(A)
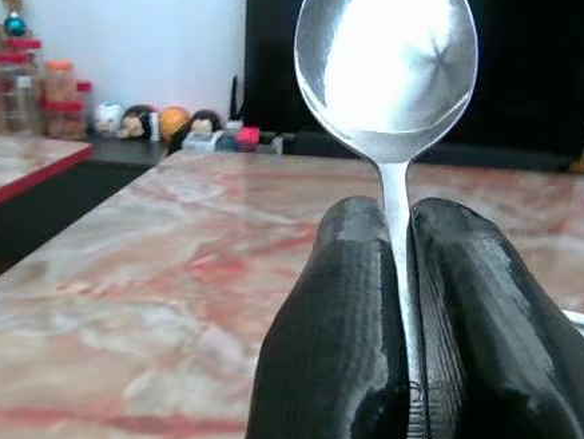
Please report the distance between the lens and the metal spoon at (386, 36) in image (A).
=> About 12.0 cm.
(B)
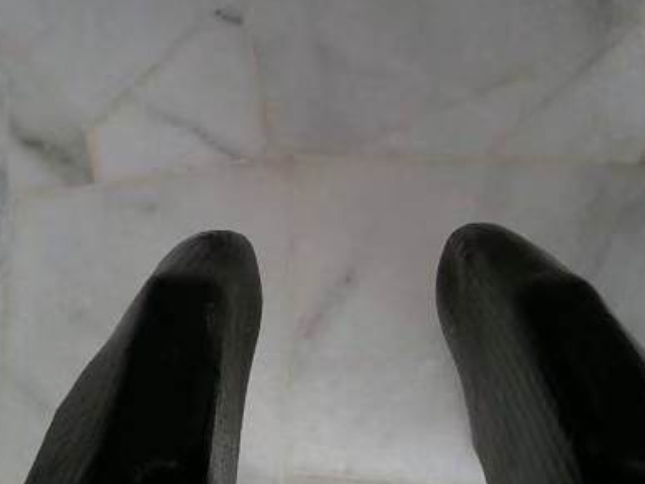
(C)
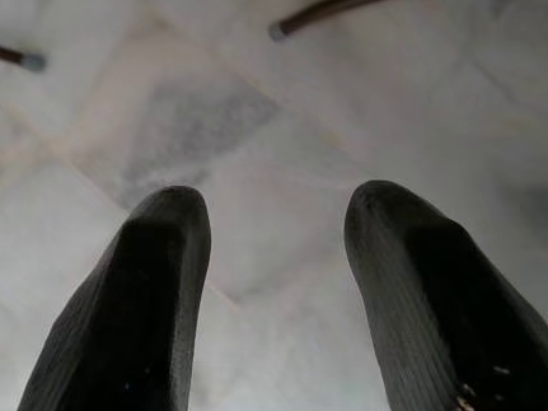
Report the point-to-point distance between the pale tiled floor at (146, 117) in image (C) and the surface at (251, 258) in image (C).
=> About 27.1 cm apart.
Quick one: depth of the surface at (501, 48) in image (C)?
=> Looks like 79.8 cm.
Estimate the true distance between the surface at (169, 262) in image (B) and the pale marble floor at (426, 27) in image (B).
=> I'd say 65.6 cm.
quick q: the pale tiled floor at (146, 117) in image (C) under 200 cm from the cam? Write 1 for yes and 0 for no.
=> 1
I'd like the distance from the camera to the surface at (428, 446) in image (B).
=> Estimated at 67.3 cm.
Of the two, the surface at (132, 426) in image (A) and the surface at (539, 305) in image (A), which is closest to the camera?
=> the surface at (539, 305) in image (A)
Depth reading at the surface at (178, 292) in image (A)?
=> About 47.3 cm from the camera.
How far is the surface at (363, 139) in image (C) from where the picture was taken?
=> Roughly 72.9 cm from the viewpoint.
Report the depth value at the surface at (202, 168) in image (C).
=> About 75.7 cm from the camera.
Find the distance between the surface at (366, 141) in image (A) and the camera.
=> Close to 11.5 cm.
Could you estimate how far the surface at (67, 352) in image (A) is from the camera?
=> It's about 37.9 cm away.
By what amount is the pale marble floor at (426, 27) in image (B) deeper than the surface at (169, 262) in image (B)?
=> About 60.3 cm further away.
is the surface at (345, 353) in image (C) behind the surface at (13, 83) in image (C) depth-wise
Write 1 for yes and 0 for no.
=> 0
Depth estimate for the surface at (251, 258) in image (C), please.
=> I'd estimate 72.6 cm.
